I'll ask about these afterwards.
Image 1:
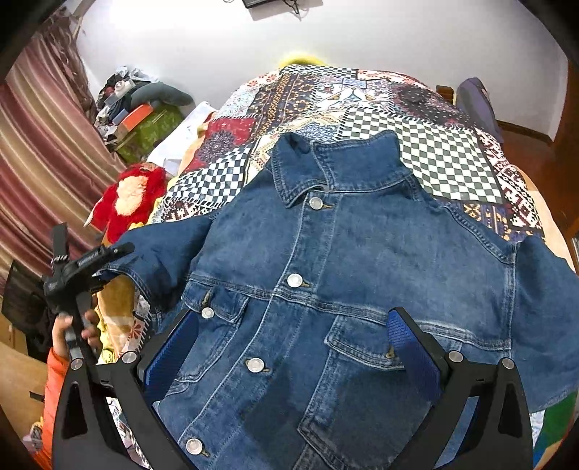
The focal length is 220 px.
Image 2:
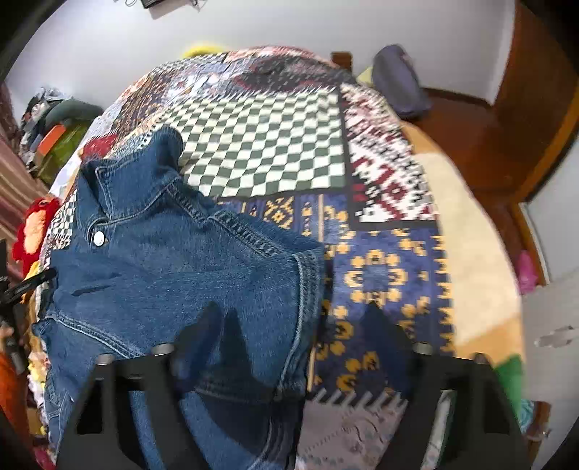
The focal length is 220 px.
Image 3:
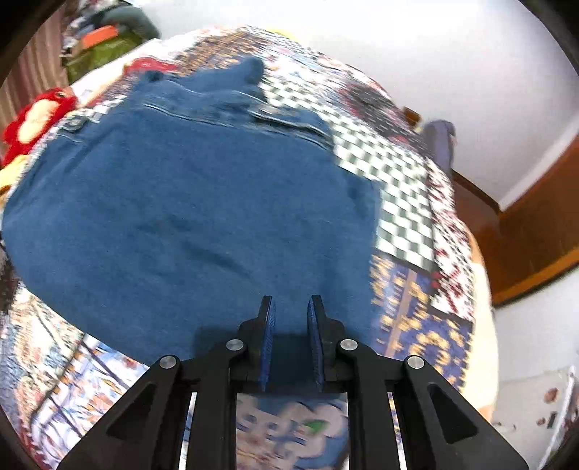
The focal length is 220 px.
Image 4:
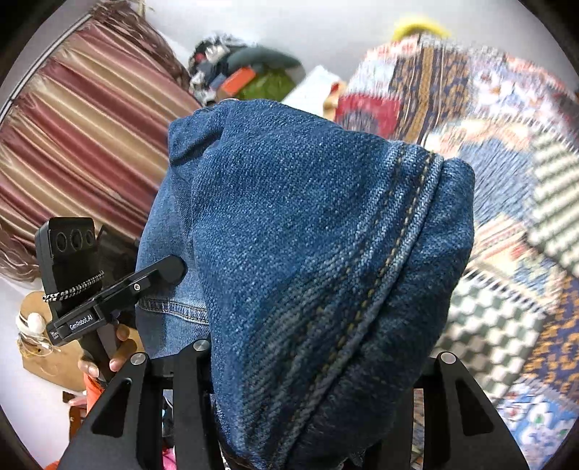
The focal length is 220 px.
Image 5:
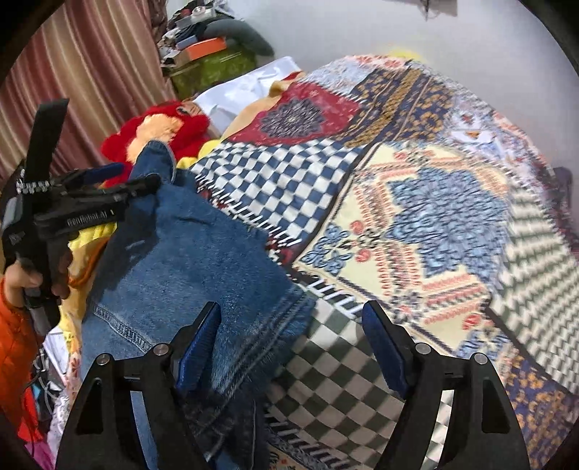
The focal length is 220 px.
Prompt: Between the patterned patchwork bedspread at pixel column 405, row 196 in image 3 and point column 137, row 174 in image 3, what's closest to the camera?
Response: point column 137, row 174 in image 3

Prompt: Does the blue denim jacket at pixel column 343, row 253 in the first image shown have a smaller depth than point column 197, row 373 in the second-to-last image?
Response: no

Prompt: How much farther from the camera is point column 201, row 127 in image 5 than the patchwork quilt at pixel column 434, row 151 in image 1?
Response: 13.1 cm

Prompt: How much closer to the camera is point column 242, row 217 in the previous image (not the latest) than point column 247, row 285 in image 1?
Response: 18.8 cm

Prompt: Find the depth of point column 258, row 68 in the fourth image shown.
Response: ~112.8 cm

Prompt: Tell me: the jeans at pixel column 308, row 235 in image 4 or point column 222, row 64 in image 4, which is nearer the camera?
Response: the jeans at pixel column 308, row 235 in image 4

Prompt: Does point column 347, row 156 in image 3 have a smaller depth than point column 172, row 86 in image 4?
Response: yes

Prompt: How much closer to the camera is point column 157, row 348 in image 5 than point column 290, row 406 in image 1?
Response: 8.6 cm

